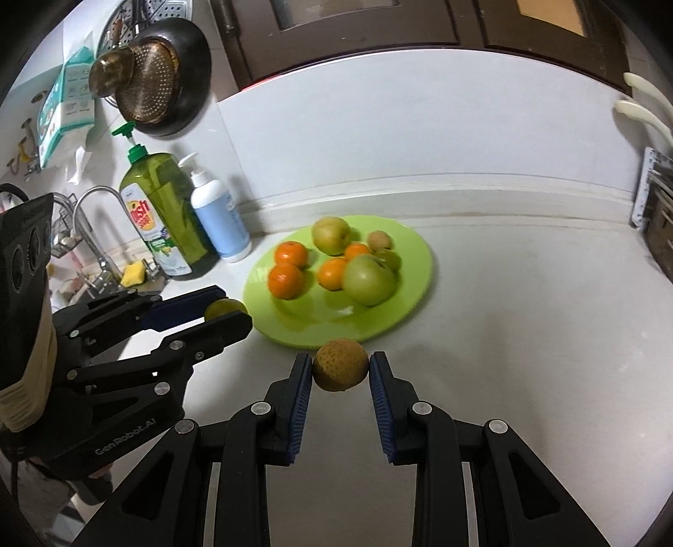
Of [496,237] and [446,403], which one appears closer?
[446,403]

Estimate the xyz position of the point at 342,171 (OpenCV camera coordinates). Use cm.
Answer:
(0.3, -17.6, 35.7)

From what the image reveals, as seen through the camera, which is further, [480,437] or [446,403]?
[446,403]

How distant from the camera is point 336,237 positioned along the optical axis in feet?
1.010

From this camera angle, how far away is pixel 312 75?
0.256 meters

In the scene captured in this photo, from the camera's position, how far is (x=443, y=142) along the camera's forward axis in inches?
11.60

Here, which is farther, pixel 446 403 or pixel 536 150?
pixel 536 150

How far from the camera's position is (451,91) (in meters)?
0.239

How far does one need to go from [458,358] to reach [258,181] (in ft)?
1.263

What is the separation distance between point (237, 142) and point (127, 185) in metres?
0.189

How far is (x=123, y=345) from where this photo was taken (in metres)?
0.326

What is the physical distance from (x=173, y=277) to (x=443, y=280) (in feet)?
1.445

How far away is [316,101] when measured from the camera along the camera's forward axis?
284 mm

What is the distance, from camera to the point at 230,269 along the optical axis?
1.281 ft

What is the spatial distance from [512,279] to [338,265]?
19.6 cm

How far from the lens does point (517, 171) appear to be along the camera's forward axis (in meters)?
0.289

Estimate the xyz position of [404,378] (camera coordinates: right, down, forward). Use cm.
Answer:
(5.3, 7.3, 20.1)

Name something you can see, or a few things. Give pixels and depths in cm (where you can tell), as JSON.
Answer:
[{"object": "lime-green plate", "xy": [417, 253], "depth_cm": 28.2}, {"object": "speckled brown pear", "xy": [341, 364], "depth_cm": 11.4}, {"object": "white pump bottle", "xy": [221, 217], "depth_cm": 34.3}, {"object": "green dish soap bottle", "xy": [168, 219], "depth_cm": 32.0}, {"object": "colander pan", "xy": [156, 80]}]
